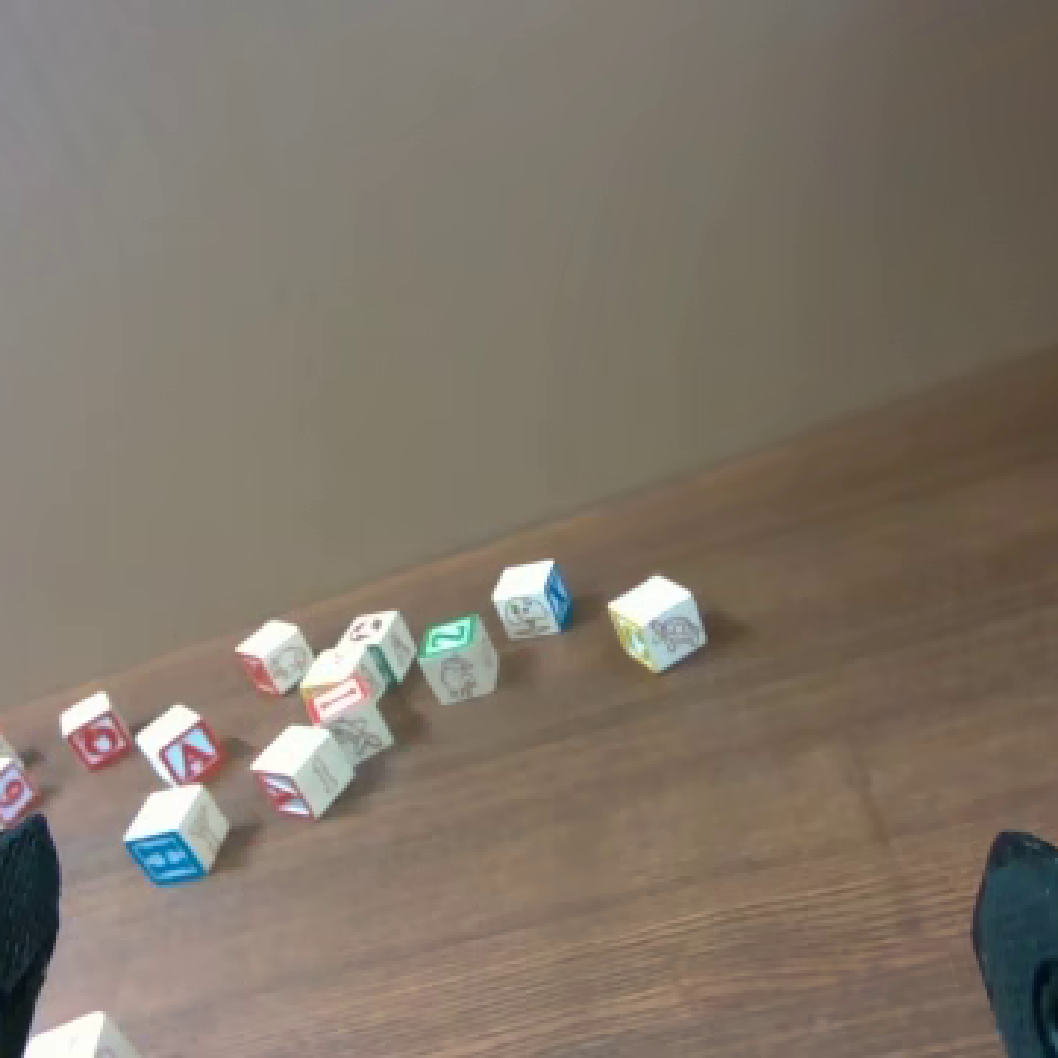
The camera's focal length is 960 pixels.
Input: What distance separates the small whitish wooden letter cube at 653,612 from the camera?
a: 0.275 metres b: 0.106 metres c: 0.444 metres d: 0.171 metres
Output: c: 0.444 metres
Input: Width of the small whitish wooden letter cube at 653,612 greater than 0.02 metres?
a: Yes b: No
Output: a: Yes
